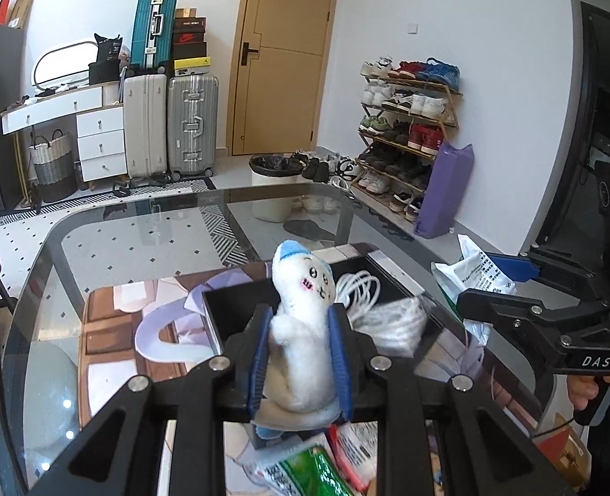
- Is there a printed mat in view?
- yes
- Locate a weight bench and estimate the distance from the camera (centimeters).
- not visible
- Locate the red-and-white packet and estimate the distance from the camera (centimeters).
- (356, 447), 15.9 cm
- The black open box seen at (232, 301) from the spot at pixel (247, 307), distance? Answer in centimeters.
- 1.8 cm
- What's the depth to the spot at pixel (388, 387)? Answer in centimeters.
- 6.9 cm
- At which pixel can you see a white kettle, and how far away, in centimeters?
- not in the image
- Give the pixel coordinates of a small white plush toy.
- (303, 327)
